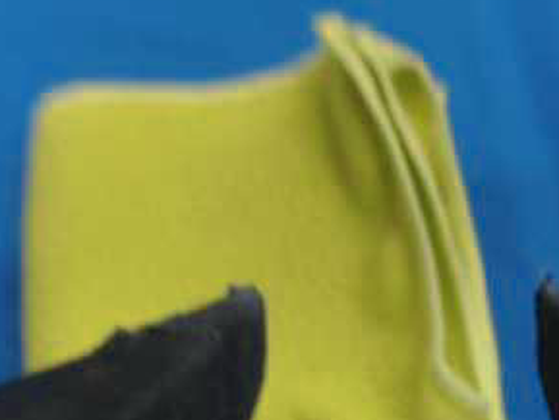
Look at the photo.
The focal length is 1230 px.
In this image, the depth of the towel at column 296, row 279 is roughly 37.8cm.
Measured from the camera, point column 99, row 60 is 46.8cm away.
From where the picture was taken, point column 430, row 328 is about 34.8cm away.
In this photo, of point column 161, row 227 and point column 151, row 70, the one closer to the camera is point column 161, row 227.
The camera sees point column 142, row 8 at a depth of 47.9cm.
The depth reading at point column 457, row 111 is 42.5cm.
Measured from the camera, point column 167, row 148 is 41.2cm away.
